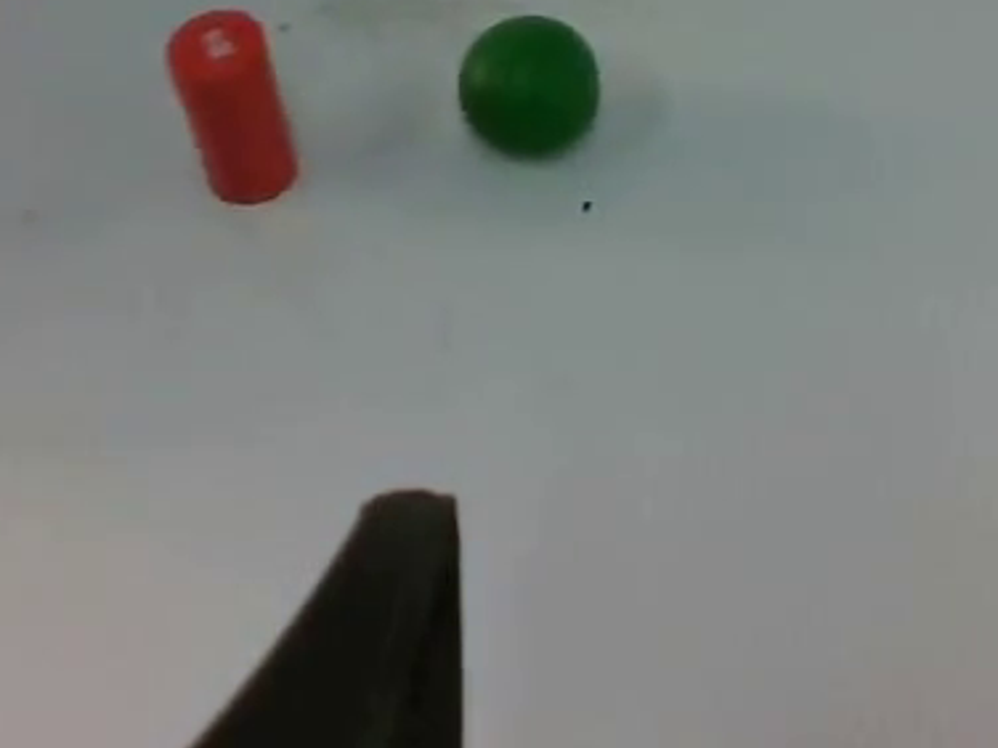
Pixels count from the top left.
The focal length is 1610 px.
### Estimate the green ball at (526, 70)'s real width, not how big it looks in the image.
About 4.2cm.

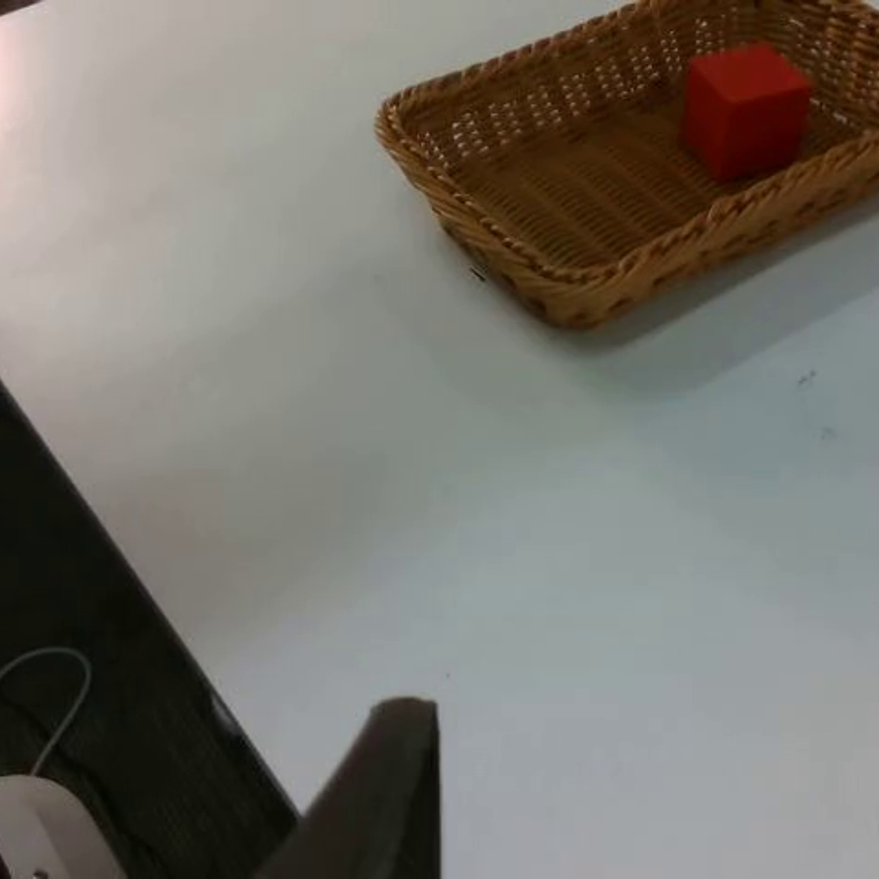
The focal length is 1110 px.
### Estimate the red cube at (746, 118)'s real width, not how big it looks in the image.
About 6.5cm.

